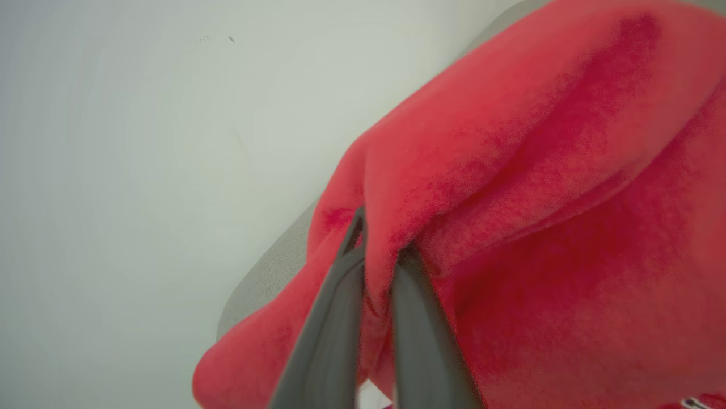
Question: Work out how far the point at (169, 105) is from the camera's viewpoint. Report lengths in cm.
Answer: approx. 33.1cm

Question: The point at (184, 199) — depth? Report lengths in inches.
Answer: approx. 15.0in

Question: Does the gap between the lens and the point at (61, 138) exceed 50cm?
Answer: no

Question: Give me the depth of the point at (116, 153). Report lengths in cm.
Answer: approx. 31.2cm

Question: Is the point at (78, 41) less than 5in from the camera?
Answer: no

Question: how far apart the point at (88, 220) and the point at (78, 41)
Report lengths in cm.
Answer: approx. 19.4cm

